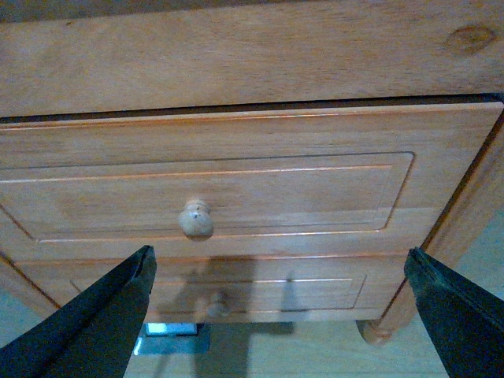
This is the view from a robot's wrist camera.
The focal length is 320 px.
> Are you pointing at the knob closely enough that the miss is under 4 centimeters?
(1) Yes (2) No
(2)
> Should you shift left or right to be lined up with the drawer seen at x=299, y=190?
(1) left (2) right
(2)
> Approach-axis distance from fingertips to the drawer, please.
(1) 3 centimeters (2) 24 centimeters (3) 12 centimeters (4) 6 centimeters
(3)
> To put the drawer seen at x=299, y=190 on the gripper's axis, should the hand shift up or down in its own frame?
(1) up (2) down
(2)
